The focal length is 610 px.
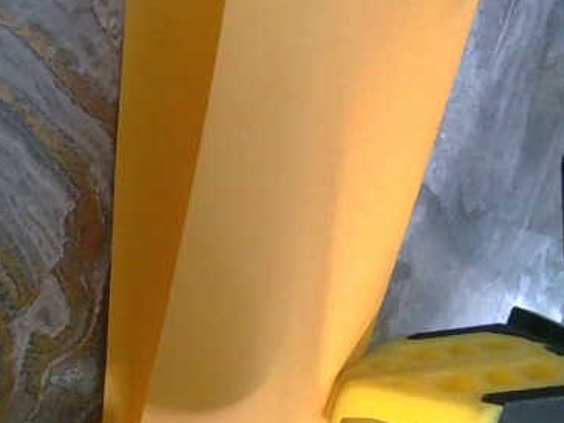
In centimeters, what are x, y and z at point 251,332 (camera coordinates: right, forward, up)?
(-0.6, 11.2, -2.2)

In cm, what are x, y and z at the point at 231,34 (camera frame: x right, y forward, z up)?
(-0.7, 8.6, 2.5)

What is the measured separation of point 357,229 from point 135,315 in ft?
0.204

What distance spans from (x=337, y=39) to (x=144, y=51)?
0.138 ft

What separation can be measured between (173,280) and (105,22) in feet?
0.133

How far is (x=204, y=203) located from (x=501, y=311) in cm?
26.8

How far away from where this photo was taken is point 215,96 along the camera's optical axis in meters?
0.087

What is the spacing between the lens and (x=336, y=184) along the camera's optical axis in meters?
0.120

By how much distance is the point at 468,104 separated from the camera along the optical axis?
18.1 centimetres

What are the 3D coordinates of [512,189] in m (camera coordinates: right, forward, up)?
(0.093, 0.257, 0.009)

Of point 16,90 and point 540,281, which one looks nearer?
point 16,90

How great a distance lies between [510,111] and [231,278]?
0.498 feet

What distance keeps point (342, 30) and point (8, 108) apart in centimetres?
6.3

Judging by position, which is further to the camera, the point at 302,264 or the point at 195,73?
the point at 302,264

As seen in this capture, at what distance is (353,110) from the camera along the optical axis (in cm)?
11.7

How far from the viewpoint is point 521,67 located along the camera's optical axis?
213mm

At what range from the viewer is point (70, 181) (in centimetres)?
7.2

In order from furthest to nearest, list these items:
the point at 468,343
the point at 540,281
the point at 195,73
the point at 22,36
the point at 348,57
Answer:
the point at 540,281 → the point at 468,343 → the point at 348,57 → the point at 195,73 → the point at 22,36

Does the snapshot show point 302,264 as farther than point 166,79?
Yes

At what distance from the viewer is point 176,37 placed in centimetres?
7.8

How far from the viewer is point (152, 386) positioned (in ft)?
0.319

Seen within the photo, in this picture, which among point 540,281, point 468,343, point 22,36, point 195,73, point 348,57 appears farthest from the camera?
point 540,281

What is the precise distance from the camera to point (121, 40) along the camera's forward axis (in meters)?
0.072
